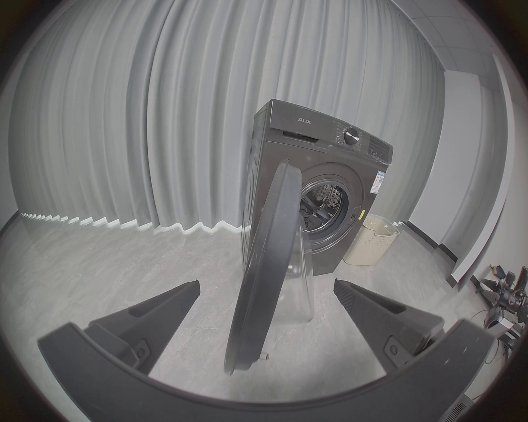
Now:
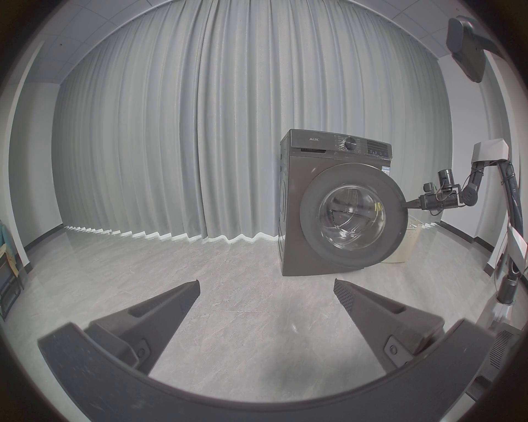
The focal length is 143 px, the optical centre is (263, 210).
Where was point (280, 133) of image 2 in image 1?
[255, 106]
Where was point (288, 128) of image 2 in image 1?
[268, 99]
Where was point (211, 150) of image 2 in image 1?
[164, 118]
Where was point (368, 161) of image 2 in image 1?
[366, 163]
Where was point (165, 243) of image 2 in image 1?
[113, 233]
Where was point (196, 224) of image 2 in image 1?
[146, 210]
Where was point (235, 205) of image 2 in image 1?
[192, 190]
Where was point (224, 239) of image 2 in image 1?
[180, 228]
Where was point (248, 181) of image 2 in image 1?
[208, 161]
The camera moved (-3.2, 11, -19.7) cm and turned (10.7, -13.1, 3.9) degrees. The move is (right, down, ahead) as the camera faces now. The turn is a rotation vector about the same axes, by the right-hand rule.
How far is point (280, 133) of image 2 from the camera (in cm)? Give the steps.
Match in image 1: (255, 106)
Lens distortion: too large to triangulate
Depth by eye ≈ 104.1 cm
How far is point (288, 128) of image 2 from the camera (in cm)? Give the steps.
Match in image 1: (268, 99)
Lens distortion: too large to triangulate
Depth by eye ≈ 102.5 cm
